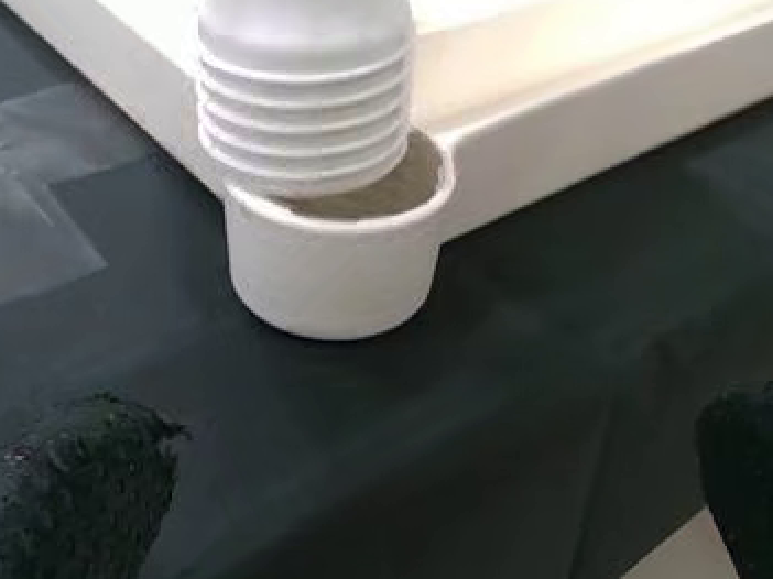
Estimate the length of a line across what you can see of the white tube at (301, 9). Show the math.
Actual span ≈ 4.3 cm
Edge pixels: (203, 9), (408, 9)
Span in pixels = 408 - 203 = 205 px
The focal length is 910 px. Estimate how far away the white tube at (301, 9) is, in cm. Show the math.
Distance = focal length · actual span / span in pixels = 910 · 4.3 / 205 = 19.1 cm
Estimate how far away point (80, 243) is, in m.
0.252
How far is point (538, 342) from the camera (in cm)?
23.5
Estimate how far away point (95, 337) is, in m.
0.225
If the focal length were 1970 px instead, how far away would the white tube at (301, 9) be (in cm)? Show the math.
Distance = focal length · actual span / span in pixels = 1970 · 4.3 / 205 = 41.3 cm
